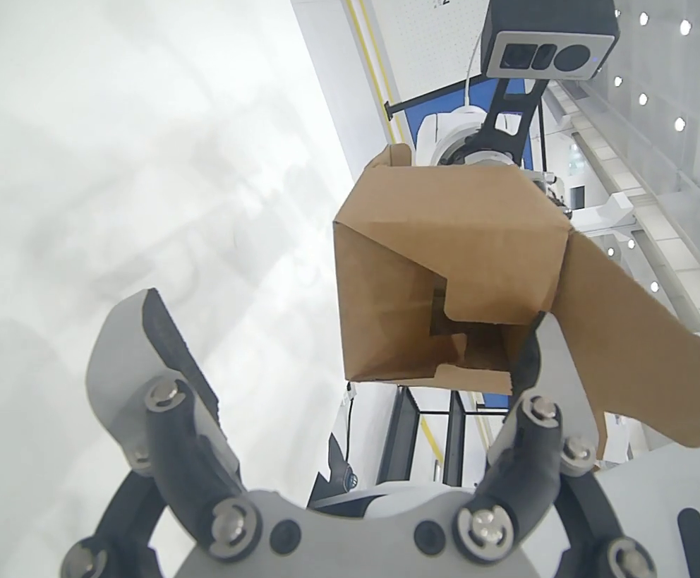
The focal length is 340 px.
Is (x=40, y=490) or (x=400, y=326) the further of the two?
(x=40, y=490)

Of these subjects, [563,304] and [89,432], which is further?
[89,432]

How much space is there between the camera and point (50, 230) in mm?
206

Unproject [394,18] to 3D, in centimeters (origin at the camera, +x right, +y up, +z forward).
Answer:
(32.5, 197.0, 242.6)

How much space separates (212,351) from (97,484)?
5.05 inches

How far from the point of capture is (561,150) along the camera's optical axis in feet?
17.79

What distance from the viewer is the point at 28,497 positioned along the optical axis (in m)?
0.17

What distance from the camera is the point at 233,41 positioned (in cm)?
37.8

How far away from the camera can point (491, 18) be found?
0.17m

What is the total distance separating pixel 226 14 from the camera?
0.37m

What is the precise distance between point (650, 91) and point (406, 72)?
14.636ft

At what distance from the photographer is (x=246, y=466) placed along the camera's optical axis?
33.2 cm

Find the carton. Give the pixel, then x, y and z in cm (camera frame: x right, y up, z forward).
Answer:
(447, 239), at (3.3, 1.7, 11.4)

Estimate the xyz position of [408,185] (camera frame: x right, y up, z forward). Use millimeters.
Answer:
(25, 43, 143)

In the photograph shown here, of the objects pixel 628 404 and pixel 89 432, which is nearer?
pixel 628 404

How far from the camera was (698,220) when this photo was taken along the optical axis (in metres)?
4.08

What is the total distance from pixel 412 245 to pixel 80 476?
246 millimetres

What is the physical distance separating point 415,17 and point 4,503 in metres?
3.09
